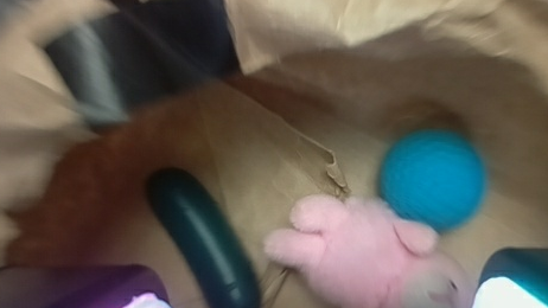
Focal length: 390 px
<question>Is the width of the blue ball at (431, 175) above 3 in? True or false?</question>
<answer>false</answer>
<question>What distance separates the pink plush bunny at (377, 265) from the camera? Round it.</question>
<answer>~14 cm</answer>
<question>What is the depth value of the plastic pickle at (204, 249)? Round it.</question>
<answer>~15 cm</answer>
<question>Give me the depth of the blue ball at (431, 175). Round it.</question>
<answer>~14 cm</answer>
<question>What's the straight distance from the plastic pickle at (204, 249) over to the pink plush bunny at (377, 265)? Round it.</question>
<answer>~7 cm</answer>
